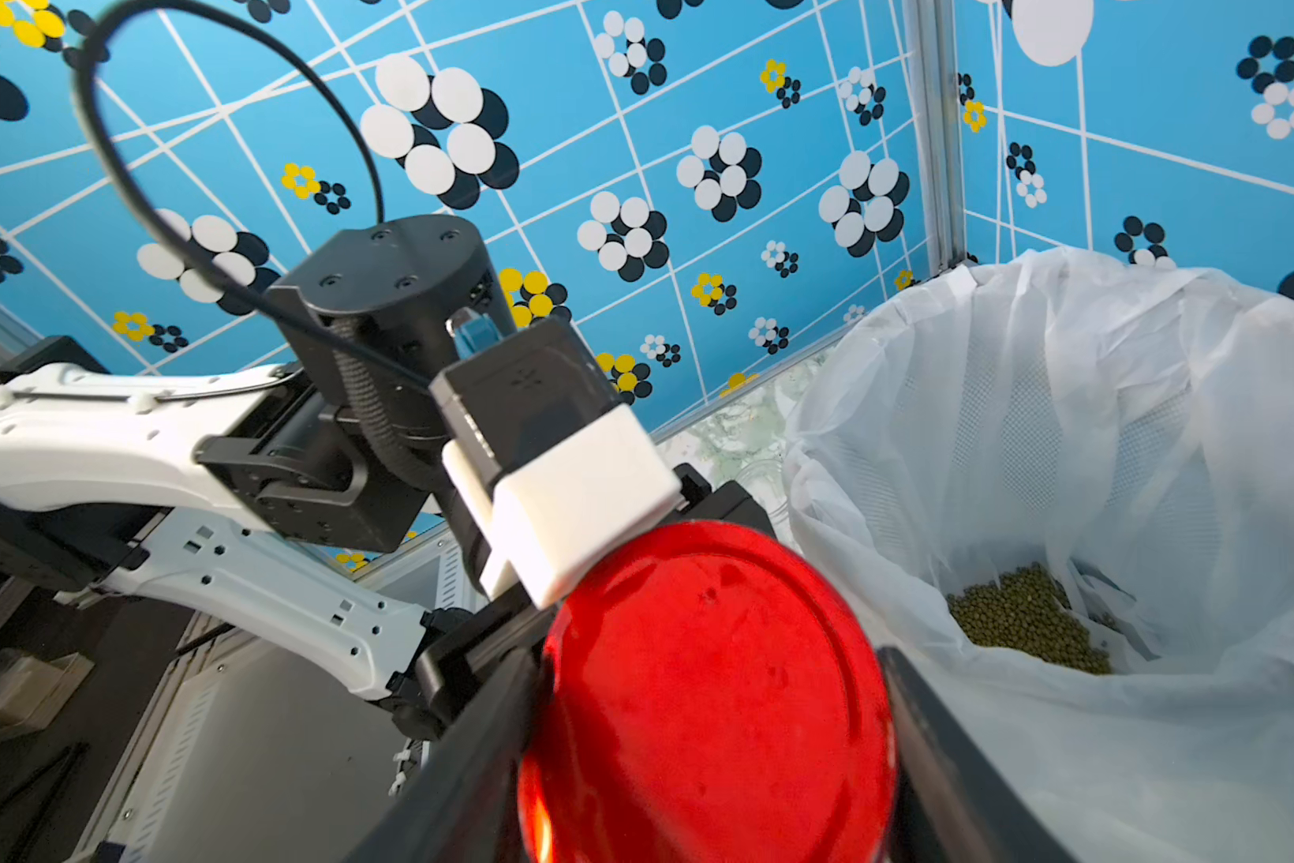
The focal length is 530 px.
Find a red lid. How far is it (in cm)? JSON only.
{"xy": [712, 742], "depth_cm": 7.7}
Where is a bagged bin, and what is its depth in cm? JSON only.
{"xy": [1154, 430], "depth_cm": 30.7}
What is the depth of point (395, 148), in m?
0.528
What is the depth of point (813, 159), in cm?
66.4
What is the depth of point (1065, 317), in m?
0.304
